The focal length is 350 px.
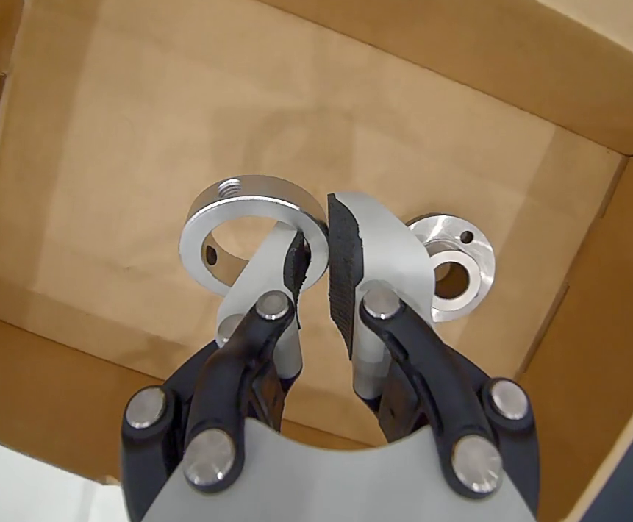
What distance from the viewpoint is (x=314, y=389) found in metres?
0.208

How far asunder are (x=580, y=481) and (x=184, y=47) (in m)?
0.261

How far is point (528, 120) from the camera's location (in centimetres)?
15.8

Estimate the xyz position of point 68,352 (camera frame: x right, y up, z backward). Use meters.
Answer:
(-0.134, -0.049, -0.204)

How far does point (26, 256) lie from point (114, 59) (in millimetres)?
115

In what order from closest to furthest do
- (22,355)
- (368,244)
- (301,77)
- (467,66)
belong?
(368,244) → (467,66) → (301,77) → (22,355)

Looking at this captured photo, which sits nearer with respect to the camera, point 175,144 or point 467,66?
point 467,66

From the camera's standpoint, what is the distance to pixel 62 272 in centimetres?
20.0

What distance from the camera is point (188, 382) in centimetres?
8.5

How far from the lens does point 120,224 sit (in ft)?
0.628

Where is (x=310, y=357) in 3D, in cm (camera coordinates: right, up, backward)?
(-0.5, -5.4, -20.4)

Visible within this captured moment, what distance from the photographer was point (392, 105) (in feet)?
0.530

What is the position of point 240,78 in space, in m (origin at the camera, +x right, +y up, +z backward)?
(-0.038, 0.087, -0.164)

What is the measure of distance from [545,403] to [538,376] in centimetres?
1.4

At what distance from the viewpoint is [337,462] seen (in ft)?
0.203

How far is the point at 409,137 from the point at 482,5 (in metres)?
0.070

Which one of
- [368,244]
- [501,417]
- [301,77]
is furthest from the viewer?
[301,77]

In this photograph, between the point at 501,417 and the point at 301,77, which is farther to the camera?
the point at 301,77

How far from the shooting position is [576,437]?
5.85 inches

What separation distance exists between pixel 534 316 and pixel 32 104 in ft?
0.932

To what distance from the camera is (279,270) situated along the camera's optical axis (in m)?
0.108

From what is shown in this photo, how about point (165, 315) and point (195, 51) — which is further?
point (165, 315)

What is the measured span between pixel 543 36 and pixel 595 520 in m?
0.325
